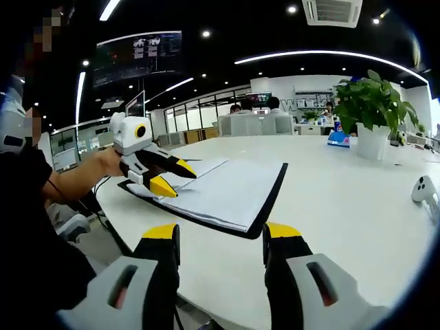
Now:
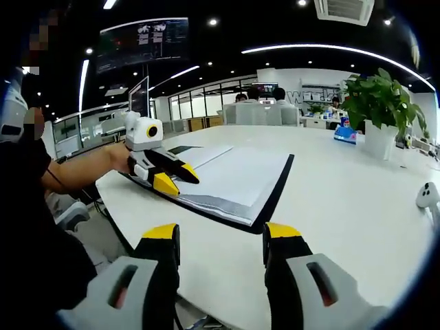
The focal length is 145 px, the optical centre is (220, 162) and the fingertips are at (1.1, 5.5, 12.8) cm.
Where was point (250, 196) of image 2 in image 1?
[245, 206]
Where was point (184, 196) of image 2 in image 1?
[183, 207]
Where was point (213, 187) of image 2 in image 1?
[210, 199]
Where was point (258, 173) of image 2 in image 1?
[252, 183]
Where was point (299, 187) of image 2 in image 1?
[292, 194]
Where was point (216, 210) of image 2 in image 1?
[214, 218]
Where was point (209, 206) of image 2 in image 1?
[207, 215]
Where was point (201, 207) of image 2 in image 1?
[199, 216]
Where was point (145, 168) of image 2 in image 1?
[139, 173]
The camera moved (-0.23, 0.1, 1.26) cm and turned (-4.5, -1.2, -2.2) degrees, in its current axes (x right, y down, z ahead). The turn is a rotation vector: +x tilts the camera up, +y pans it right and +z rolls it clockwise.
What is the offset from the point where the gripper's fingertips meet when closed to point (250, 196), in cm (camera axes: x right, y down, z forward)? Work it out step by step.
In image 1: (245, 206)
Lens distortion: small
Corrected for the turn = (245, 206) rotated by (4.5, 1.2, 2.2) degrees = (246, 195)
Disparity in x = 246 - 250 = -4 px, too small to triangulate
Depth ~ 21.8 cm
Right of the camera ~ 4.6 cm
Down from the camera ~ 5.3 cm
Offset = (right, down, depth) - fingertips = (4.6, 5.3, 21.8) - (1.1, 5.5, 12.8) = (3.5, -0.2, 9.0) cm
Would the fingertips close on that exact spot? no
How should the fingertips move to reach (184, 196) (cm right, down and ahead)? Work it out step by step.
In image 1: (183, 207)
Lens distortion: small
Corrected for the turn = (183, 207) rotated by (4.5, 1.2, 2.2) degrees = (185, 193)
Disparity in y = 193 - 196 = -3 px, too small to triangulate
Depth ~ 23.0 cm
Right of the camera ~ -6.0 cm
Down from the camera ~ 5.7 cm
Offset = (right, down, depth) - fingertips = (-6.0, 5.7, 23.0) - (1.1, 5.5, 12.8) = (-7.1, 0.2, 10.2) cm
Would the fingertips close on that exact spot? no
